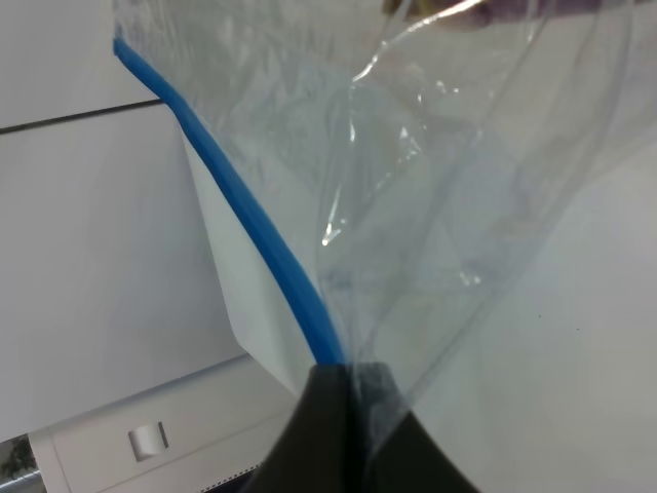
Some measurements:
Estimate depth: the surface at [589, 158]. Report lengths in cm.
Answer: 25.1cm
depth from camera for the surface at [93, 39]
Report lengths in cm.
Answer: 60.0cm
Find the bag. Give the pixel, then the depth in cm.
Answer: [462, 205], 30.3cm
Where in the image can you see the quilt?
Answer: not in frame
